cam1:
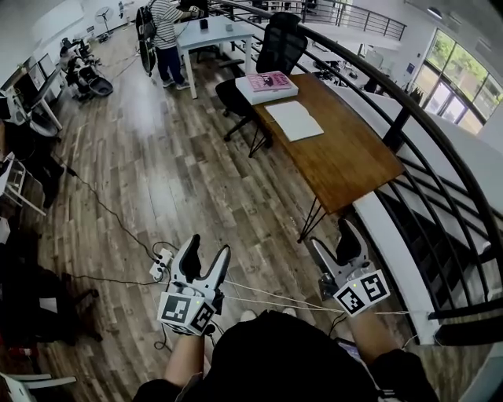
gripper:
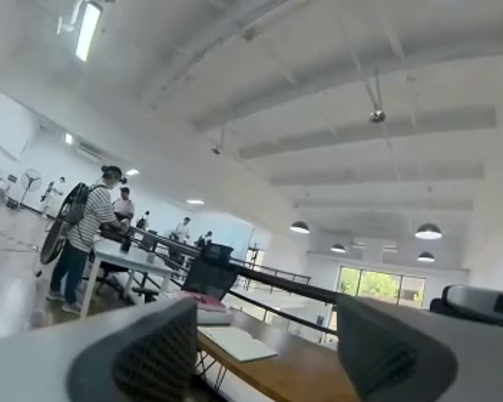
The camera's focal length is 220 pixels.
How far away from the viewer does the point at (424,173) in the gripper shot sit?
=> The camera is 3.73 m from the point at (424,173) in the gripper shot.
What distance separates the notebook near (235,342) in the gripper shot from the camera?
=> Somewhere near 0.79 m.
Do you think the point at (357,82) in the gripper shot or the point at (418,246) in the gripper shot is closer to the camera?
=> The point at (357,82) in the gripper shot is nearer.
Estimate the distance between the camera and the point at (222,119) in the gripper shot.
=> Looks like 4.14 m.
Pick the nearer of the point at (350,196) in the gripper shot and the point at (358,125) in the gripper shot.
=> The point at (358,125) in the gripper shot sits closer.
